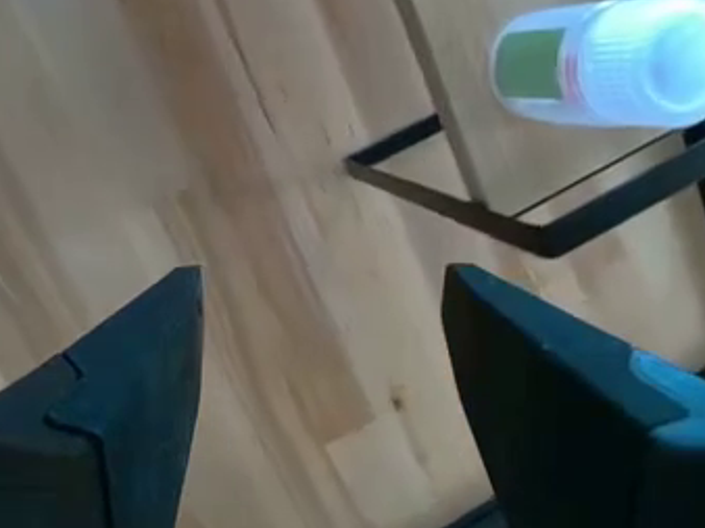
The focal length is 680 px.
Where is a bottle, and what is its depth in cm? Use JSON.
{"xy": [624, 61], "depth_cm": 16.0}
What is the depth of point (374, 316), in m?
0.379
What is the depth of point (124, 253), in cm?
34.1
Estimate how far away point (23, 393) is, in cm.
6.4
